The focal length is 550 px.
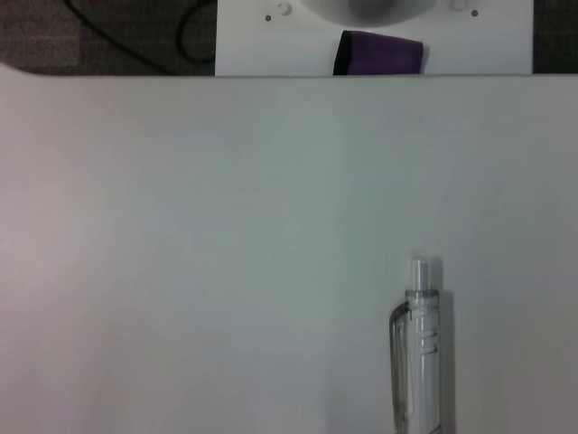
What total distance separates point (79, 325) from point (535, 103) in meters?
0.181

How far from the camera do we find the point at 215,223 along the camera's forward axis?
0.202m

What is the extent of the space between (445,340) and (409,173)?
0.059 metres

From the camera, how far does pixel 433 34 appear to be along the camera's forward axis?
0.659 metres

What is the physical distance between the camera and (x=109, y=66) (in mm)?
1025

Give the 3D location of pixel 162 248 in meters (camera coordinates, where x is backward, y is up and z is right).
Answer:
(-0.205, -0.011, -0.045)

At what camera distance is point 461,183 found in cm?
19.1

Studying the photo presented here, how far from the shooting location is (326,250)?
0.646 ft

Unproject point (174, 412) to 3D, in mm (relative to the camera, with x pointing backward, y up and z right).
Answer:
(-202, -71, -40)

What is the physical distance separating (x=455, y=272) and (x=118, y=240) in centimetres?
12.3

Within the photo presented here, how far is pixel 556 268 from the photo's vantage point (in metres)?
0.186

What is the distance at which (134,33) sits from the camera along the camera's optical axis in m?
1.007

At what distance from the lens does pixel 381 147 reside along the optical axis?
0.640ft

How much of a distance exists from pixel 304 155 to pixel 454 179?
0.053m

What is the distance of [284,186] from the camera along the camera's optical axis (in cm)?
19.9

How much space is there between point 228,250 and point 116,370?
6.1cm

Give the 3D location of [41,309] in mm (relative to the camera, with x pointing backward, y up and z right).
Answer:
(-210, -34, -91)

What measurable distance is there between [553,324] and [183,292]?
0.128 meters
